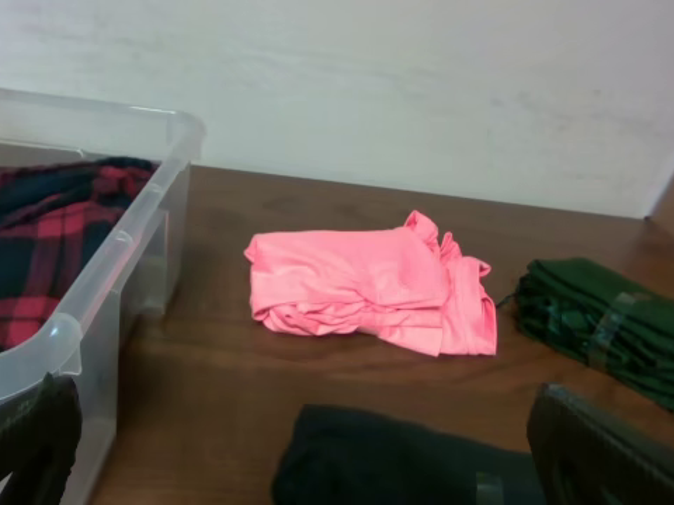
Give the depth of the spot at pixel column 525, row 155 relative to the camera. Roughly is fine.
25 inches or so.
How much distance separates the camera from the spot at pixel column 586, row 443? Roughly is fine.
It's 3 inches away.
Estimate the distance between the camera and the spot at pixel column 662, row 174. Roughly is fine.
Roughly 26 inches from the viewpoint.
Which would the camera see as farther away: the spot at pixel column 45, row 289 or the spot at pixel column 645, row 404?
the spot at pixel column 645, row 404
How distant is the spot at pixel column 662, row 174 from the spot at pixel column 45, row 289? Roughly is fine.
roughly 30 inches
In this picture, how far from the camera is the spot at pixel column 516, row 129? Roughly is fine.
That's 24 inches.
